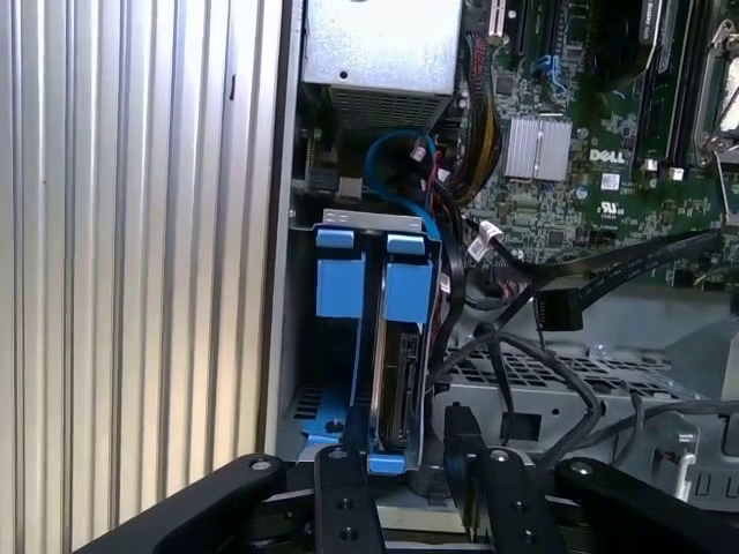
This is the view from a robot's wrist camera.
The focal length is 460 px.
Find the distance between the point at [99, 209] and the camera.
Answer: ~0.348 m
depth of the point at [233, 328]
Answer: ~0.363 m
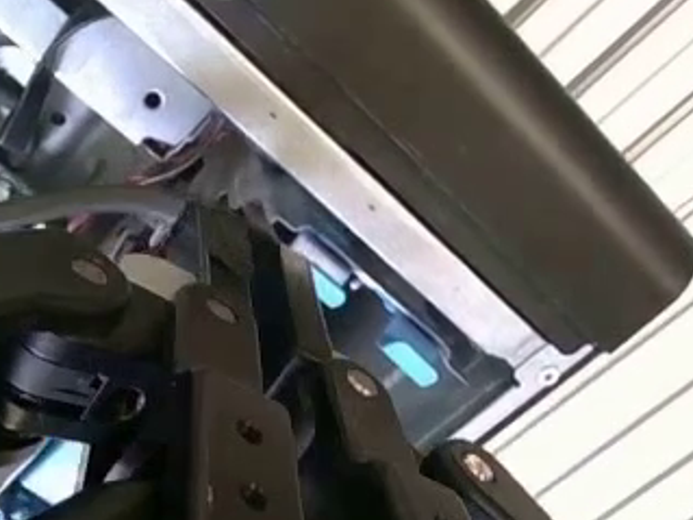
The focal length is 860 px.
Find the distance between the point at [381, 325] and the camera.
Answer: ~0.208 m
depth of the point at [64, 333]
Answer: ~0.097 m
